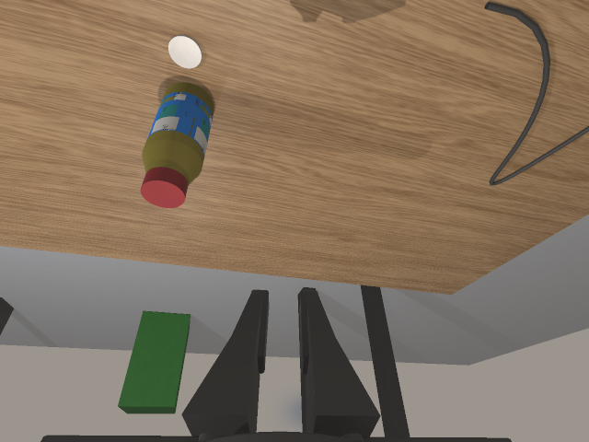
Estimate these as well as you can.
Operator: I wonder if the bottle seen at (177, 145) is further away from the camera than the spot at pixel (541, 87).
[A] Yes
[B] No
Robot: B
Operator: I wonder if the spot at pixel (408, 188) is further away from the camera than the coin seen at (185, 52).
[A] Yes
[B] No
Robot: A
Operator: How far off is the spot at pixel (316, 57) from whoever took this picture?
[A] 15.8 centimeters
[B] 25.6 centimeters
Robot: B
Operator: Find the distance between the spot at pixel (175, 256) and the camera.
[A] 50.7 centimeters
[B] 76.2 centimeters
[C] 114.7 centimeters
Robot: A
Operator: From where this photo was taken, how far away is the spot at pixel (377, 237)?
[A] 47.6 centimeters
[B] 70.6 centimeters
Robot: A
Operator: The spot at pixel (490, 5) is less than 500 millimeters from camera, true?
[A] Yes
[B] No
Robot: A
